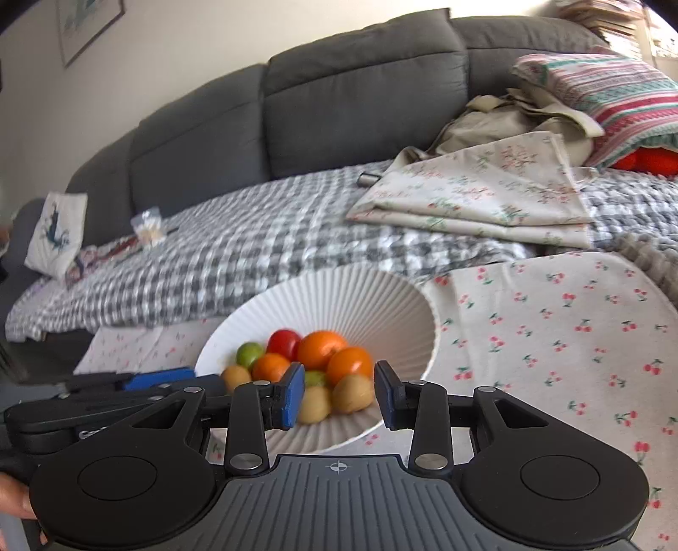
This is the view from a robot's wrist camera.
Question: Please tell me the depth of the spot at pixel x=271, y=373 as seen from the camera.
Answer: 23.6 cm.

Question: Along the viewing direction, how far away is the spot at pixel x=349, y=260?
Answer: 36.1 cm.

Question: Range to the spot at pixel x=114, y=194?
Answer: 96.3 cm.

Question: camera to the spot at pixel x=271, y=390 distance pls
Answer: 9.6 cm.

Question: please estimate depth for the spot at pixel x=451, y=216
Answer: 34.5 cm.

